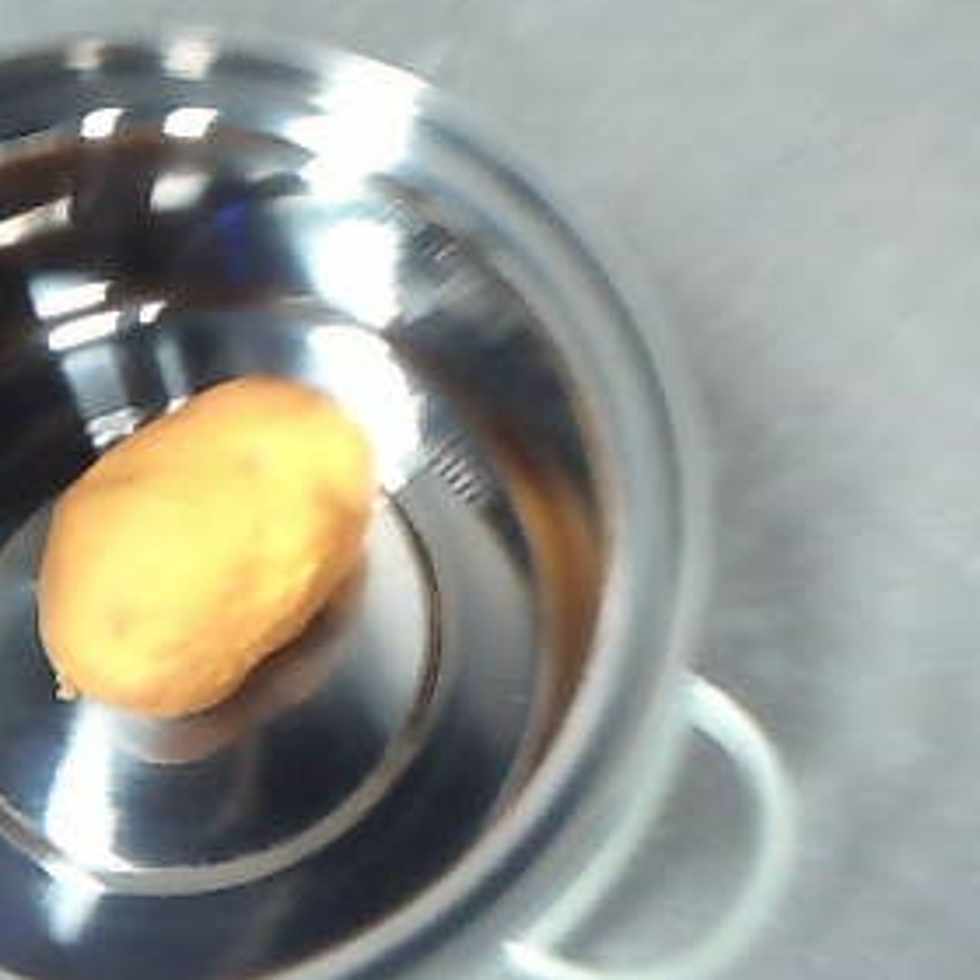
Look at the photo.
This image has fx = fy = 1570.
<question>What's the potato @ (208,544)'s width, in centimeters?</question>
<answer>The potato @ (208,544): about 6.3 centimeters.</answer>
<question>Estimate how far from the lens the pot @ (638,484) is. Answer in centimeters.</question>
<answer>Close to 34.8 centimeters.</answer>
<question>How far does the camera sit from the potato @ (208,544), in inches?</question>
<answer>Roughly 14.3 inches.</answer>
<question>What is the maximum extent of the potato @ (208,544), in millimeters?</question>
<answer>Roughly 92 millimeters at its longest.</answer>
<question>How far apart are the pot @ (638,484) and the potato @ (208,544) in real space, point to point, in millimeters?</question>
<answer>Roughly 101 millimeters in a straight line.</answer>
